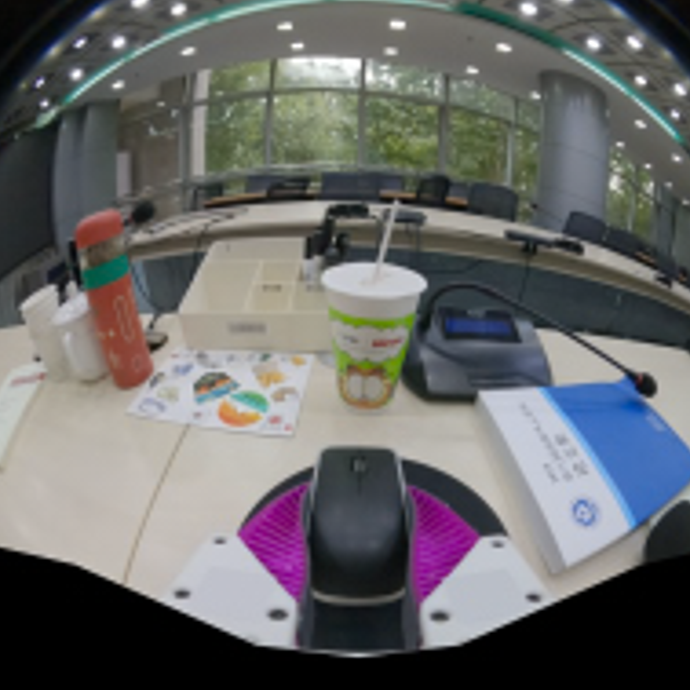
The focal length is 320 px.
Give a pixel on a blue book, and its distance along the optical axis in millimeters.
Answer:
(589,461), 220 millimeters

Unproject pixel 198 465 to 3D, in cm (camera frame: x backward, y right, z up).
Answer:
(-25.8, -13.6, -10.8)

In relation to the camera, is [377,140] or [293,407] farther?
[377,140]

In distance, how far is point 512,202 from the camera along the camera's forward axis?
8.244 feet

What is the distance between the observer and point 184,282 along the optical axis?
1.88 m

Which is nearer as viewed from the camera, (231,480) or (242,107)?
(231,480)

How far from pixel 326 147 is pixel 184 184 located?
7.734 feet

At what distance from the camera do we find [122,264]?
295 mm

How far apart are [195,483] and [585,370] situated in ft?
1.81

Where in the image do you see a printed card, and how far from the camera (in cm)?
(220, 396), 34.1 cm

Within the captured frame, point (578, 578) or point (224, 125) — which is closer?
point (578, 578)

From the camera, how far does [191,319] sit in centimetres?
40.2

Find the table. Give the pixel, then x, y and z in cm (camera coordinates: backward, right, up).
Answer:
[115, 454], at (-25.3, -24.3, -10.8)

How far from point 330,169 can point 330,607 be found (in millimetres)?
5354

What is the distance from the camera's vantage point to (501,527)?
0.656 ft

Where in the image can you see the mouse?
(359, 520)

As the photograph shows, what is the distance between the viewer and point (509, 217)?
2581 millimetres

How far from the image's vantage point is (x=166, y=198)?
14.082 ft

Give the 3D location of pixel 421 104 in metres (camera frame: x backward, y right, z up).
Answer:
(-3.936, 1.171, 3.953)

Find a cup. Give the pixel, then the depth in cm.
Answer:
(374, 330), 26.2 cm

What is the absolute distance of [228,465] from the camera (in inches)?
10.29

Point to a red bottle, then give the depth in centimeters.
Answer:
[111, 297], 29.0 centimeters

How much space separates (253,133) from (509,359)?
5.45 meters
